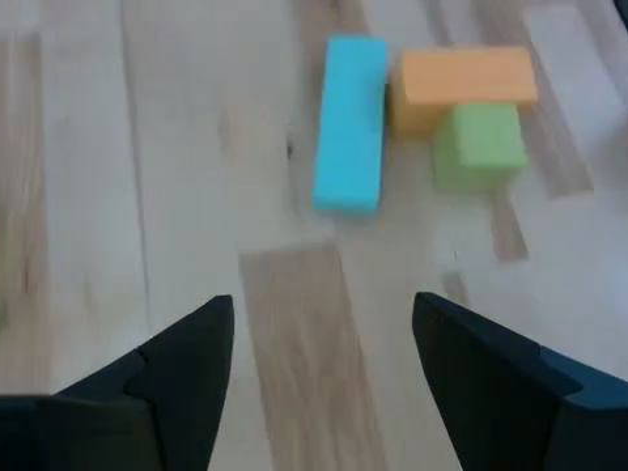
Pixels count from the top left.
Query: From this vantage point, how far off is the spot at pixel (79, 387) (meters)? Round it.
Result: 0.06 m
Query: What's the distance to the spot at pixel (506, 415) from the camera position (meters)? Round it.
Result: 0.07 m
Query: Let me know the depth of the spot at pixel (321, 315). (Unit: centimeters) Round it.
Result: 19 cm
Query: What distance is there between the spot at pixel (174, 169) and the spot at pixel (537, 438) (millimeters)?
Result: 183 mm
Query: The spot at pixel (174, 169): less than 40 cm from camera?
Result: Yes
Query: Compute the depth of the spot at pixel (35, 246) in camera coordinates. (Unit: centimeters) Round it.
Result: 19 cm
